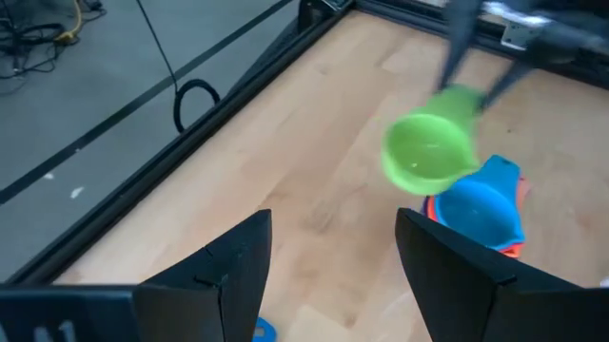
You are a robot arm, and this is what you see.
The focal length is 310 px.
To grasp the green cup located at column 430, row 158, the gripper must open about 8 centimeters.
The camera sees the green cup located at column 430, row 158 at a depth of 25 centimeters.
